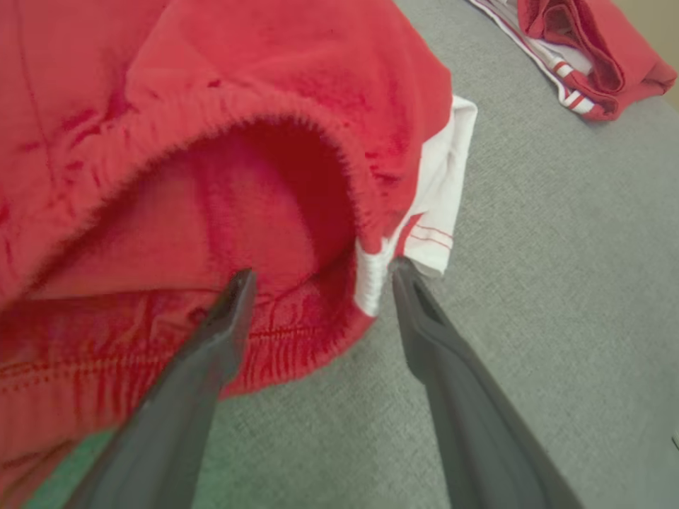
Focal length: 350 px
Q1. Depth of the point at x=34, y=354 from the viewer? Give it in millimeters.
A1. 82mm

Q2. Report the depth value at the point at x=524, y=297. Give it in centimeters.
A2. 15.3cm

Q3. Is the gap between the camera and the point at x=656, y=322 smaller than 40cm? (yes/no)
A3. yes

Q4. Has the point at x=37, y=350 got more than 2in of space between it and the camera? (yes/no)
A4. yes

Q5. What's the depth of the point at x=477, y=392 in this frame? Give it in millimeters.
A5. 67mm

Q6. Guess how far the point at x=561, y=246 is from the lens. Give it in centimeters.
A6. 17.7cm

